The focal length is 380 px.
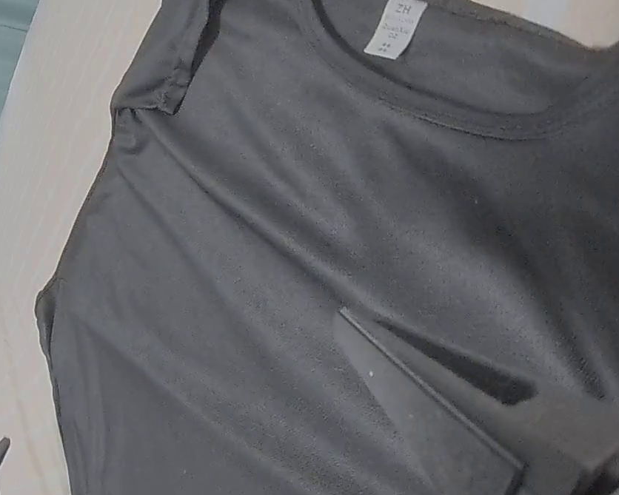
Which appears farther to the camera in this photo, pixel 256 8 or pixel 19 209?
pixel 19 209

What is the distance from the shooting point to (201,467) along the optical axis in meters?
0.242

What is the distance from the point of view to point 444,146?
0.507 feet

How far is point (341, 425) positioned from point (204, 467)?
0.114 metres

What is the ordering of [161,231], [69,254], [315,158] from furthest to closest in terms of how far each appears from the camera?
1. [69,254]
2. [161,231]
3. [315,158]

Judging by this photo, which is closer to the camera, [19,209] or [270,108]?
[270,108]

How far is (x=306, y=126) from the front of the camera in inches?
7.68

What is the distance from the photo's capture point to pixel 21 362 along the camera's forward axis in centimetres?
56.5

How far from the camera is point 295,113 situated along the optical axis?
19.9 centimetres

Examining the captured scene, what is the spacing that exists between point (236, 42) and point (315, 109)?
86mm

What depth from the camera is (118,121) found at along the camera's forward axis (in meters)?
0.315

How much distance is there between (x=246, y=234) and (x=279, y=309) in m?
0.047

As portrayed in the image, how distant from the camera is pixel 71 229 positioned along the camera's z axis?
1.309 feet

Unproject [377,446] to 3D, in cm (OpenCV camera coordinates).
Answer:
(3.3, 8.4, 17.1)

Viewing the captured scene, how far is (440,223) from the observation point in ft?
0.518

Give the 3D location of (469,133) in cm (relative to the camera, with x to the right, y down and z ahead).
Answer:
(6.3, -3.9, 14.8)

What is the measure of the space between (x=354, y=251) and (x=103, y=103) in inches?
14.23

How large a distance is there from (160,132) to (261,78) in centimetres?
10.6

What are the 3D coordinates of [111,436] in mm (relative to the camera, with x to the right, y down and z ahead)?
(-162, 185, 321)

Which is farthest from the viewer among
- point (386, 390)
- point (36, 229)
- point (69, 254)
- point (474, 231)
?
point (36, 229)

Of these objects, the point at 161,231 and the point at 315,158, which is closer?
the point at 315,158

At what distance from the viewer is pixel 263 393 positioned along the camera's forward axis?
0.213m

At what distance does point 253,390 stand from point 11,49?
5.747 ft
